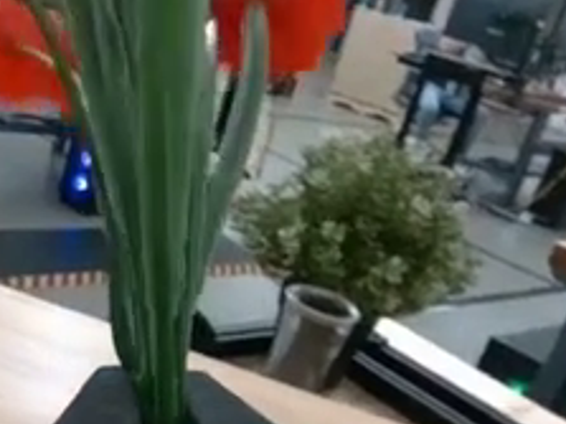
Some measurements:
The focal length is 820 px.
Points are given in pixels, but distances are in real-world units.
the spot at column 361, row 171 to the spot at column 36, row 308 dist	0.366 m
distance from camera to the spot at column 36, row 308	0.369 m
further back: the spot at column 328, row 267 or the spot at column 549, row 308	the spot at column 549, row 308
depth of the spot at column 361, row 171	0.683 m
dist the spot at column 328, row 267 to the spot at column 26, row 247	2.624 m
the spot at column 90, row 389 depth value	0.095 m
camera depth of the spot at column 26, row 247	3.074 m
depth to the spot at column 564, row 344	1.823 m
